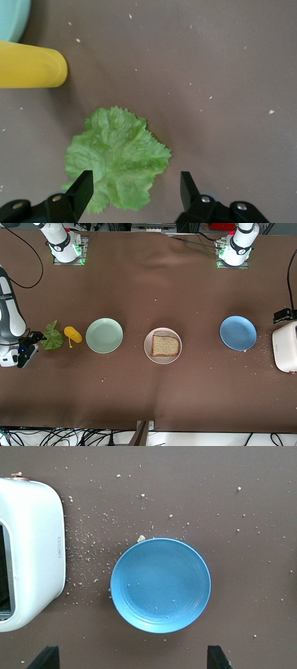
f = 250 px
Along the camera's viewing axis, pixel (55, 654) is 5.7 in out.
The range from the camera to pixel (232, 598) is 20.8 in.
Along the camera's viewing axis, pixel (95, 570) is 20.2 in out.
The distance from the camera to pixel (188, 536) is 19.6 in.
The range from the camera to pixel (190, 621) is 20.1 in.
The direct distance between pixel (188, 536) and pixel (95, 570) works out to 7.8 in.
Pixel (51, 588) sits 17.1 in from the camera.
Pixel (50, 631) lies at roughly 21.3 in from the camera.
